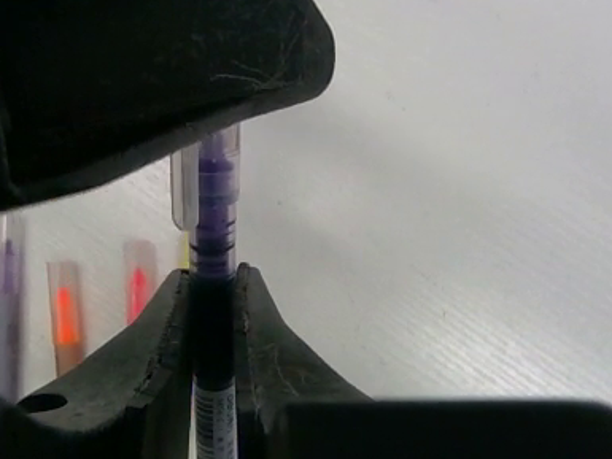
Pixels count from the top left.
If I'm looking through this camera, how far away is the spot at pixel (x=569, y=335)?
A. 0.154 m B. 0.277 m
B
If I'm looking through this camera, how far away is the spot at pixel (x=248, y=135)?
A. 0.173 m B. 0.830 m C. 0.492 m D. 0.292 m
D
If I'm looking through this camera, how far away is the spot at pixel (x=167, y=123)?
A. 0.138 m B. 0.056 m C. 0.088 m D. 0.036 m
C
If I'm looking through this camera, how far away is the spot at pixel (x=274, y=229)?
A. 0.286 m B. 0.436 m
A
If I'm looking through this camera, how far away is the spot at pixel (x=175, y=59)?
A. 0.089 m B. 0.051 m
A
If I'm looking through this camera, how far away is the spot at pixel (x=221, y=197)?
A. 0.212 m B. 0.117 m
B
